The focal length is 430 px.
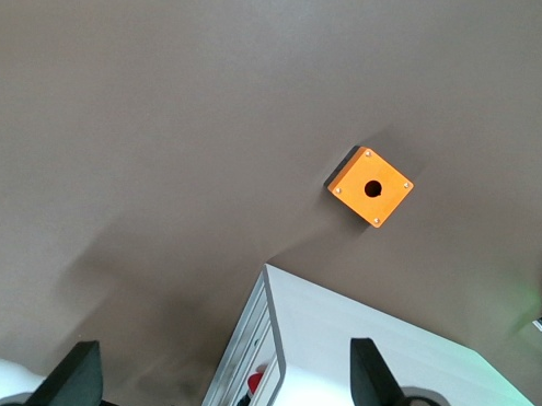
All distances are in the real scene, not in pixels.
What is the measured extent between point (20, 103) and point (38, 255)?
0.704 feet

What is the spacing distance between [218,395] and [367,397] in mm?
491

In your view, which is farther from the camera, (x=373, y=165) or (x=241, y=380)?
(x=373, y=165)

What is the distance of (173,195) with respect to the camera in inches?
23.12

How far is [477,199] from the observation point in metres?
0.614

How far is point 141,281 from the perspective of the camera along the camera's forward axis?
24.10 inches

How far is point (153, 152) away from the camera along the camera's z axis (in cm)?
57.3

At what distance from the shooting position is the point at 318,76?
563mm

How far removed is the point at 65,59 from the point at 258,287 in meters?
0.402

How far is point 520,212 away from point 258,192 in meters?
0.379

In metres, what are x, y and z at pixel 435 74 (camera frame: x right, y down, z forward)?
(0.220, -0.172, 0.572)

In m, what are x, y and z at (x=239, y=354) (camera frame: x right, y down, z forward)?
(-0.041, 0.194, 0.545)

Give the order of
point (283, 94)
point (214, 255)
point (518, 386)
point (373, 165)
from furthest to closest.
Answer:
1. point (518, 386)
2. point (214, 255)
3. point (283, 94)
4. point (373, 165)

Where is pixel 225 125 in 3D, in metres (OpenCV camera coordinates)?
(-0.063, -0.105, 0.571)

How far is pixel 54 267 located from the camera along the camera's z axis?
0.600 m

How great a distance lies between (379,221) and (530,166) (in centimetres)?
24.8

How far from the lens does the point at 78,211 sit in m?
0.584

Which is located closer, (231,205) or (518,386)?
(231,205)

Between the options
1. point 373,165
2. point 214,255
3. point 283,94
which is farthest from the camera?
point 214,255

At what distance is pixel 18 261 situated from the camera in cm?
59.5

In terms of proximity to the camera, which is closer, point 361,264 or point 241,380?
point 241,380

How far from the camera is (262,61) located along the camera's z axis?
0.555m

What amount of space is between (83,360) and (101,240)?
1.631 ft
